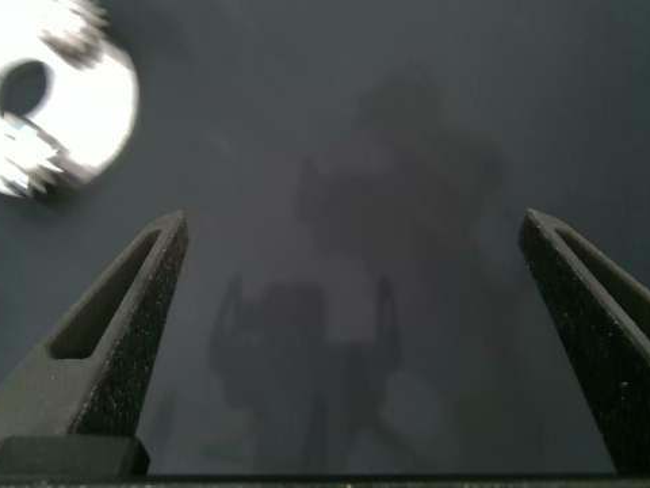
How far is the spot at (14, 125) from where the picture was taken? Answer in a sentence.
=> The distance from the camera to the spot at (14, 125) is 11.5 inches.
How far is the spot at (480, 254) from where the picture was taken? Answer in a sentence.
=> The distance from the camera to the spot at (480, 254) is 12.5 inches.
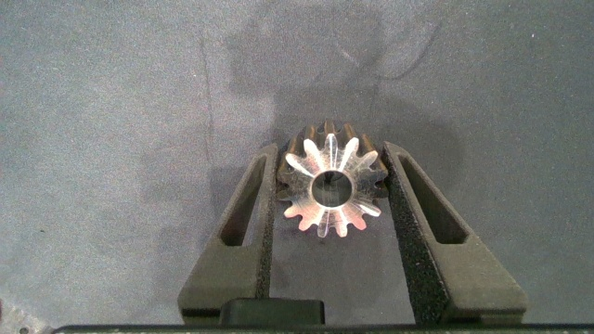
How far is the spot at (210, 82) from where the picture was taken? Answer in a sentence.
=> The distance from the camera to the spot at (210, 82) is 4.9 inches.
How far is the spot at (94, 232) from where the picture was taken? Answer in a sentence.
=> The distance from the camera to the spot at (94, 232) is 6.1 inches.
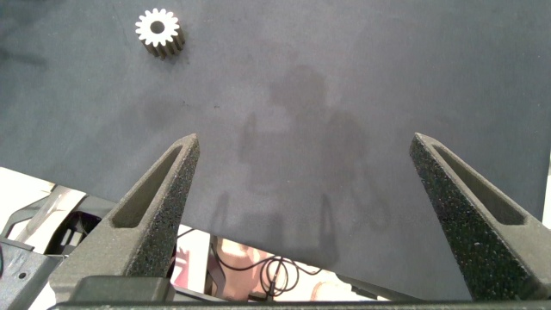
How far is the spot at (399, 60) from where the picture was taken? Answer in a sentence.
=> The distance from the camera to the spot at (399, 60) is 12.6 inches.
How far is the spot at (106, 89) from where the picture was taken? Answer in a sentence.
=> The distance from the camera to the spot at (106, 89) is 11.3 inches.
